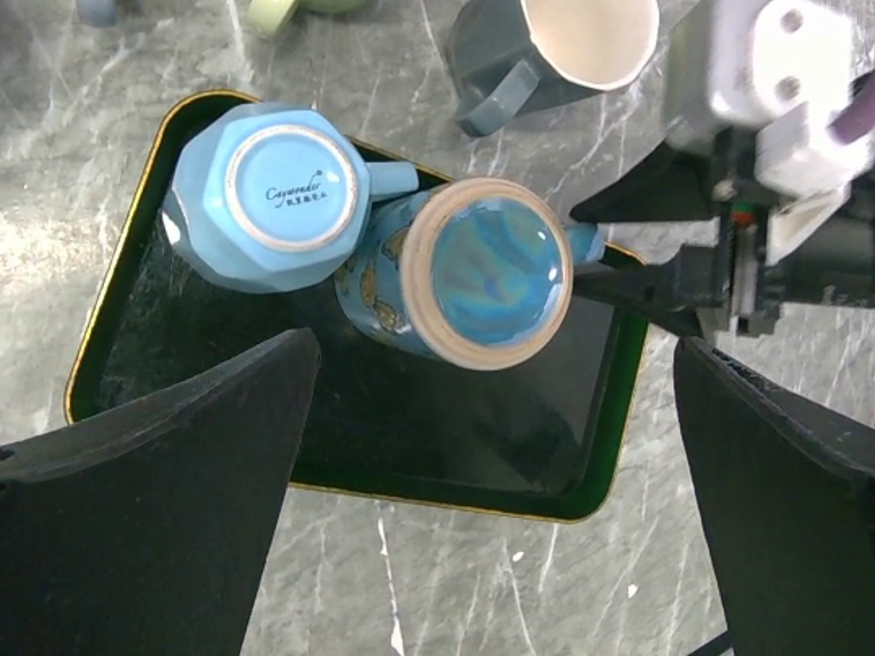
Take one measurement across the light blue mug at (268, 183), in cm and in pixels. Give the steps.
Physical span ≈ 6.8 cm
Edge pixels: (211, 126), (345, 260)
Span in pixels = sqrt((345 - 211)^2 + (260 - 126)^2) = 190 px
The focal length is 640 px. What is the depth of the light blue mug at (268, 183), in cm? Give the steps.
Depth = focal length * physical span / span in pixels = 640 * 6.8 / 190 = 22.9 cm
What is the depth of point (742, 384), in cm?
10.8
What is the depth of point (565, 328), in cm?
42.9
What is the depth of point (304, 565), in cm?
34.8
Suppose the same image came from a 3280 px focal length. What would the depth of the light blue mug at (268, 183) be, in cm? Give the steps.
Depth = focal length * physical span / span in pixels = 3280 * 6.8 / 190 = 117.4 cm
